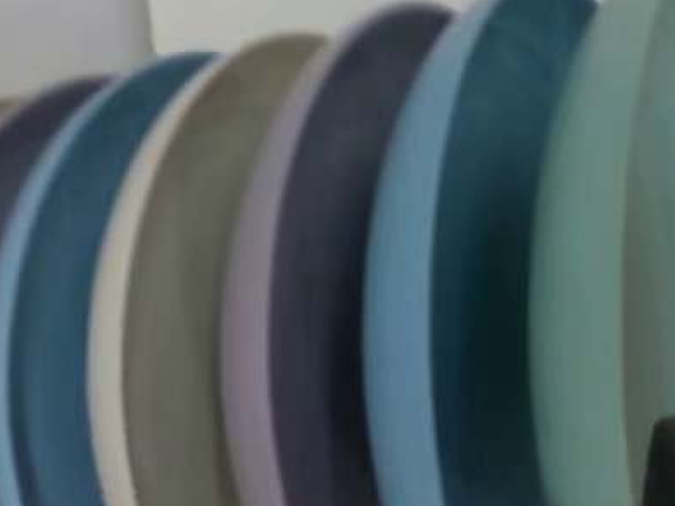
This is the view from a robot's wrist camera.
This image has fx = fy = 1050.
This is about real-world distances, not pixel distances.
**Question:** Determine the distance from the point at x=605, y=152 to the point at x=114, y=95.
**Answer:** That's roughly 6.1in.

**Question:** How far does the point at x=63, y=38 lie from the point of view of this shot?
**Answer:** Depth: 19.3in.

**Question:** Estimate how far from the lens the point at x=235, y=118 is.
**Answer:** I'd say 11.5in.

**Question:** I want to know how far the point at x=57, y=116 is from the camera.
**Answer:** Its depth is about 12.2in.

